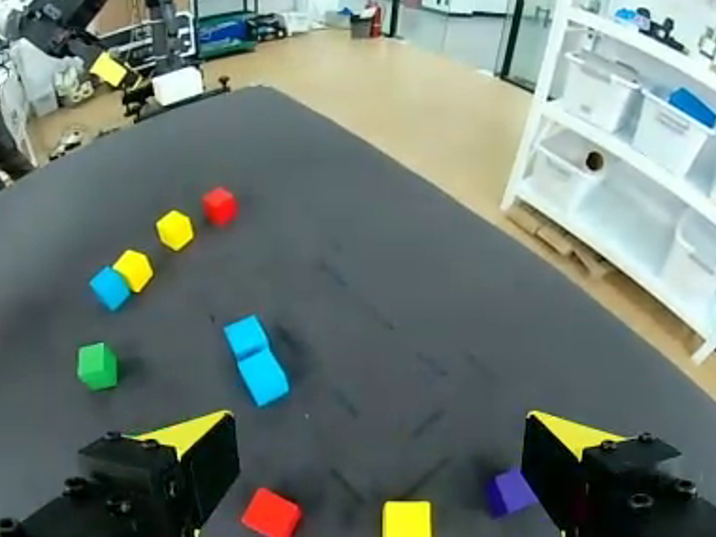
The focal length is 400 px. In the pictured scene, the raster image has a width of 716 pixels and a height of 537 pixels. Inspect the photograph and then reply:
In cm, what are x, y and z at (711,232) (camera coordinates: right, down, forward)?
(137.5, -15.5, 110.3)

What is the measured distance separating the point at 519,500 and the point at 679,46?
1594mm

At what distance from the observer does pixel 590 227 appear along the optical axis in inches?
54.18

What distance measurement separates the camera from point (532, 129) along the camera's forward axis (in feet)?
4.645

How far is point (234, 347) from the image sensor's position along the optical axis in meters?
0.322

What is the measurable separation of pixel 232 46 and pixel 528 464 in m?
3.669

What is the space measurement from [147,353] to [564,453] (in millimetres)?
369

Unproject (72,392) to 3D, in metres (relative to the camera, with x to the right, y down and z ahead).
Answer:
(-0.283, 0.118, 0.303)

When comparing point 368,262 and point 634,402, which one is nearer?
point 634,402

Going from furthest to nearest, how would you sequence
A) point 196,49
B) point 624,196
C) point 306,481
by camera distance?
point 196,49, point 624,196, point 306,481

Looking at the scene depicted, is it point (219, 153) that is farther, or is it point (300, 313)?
point (219, 153)

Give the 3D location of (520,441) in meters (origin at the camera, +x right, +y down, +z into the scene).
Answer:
(0.135, 0.147, 0.293)

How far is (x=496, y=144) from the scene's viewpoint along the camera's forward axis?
7.035 ft

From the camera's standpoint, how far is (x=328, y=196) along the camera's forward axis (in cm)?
52.0

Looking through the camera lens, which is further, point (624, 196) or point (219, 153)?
point (624, 196)

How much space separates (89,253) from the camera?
43.4 cm

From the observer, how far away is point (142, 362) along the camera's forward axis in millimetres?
336

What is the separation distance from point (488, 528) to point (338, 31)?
436.3cm

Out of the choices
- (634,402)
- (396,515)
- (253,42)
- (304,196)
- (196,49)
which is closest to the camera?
(396,515)

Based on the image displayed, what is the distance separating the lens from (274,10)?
332.3 cm

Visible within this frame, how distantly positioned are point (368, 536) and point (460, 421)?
12.4 centimetres

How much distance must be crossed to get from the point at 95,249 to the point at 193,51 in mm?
2875

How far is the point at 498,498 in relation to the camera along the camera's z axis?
0.792 ft
